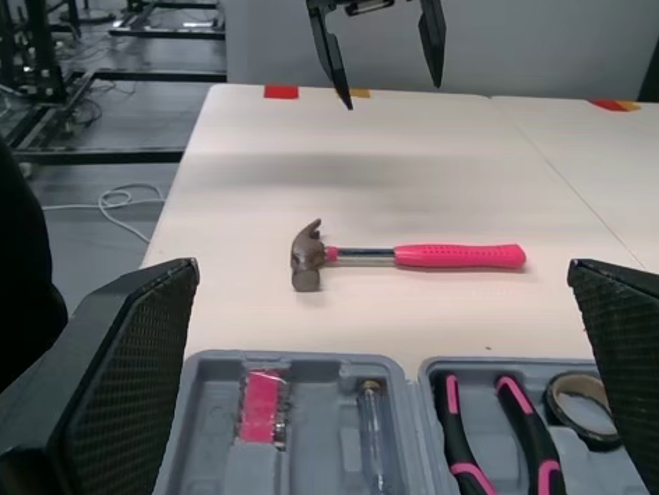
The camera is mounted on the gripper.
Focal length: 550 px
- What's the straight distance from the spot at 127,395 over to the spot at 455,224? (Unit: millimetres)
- Around 420mm.
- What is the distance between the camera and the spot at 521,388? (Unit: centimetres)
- Around 29.1cm.
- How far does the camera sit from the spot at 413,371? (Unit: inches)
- Around 12.7in.
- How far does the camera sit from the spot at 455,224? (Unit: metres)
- Around 0.466m.
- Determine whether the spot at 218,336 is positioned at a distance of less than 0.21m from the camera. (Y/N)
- N.
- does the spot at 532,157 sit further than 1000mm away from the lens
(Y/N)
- N.
